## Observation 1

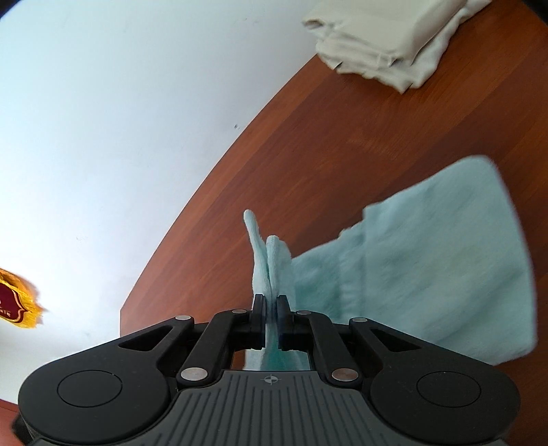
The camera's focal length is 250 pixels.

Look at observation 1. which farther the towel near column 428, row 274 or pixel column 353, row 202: Pixel column 353, row 202.
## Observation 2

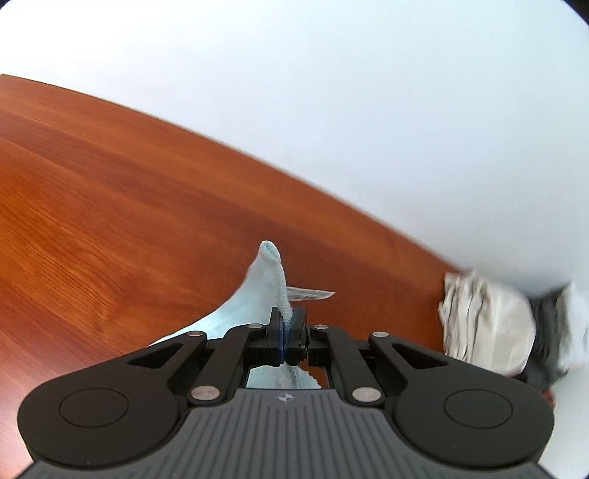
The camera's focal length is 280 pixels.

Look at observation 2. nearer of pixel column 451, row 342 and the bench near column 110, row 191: The bench near column 110, row 191.
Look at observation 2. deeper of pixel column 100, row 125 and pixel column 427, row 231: Pixel column 427, row 231.
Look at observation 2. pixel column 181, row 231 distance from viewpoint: 319 millimetres.
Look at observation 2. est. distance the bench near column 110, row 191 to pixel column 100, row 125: 142 millimetres.
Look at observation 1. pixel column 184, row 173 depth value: 574 millimetres.
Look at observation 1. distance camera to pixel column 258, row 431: 39 millimetres.
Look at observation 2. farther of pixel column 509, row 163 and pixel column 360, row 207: Pixel column 360, row 207.
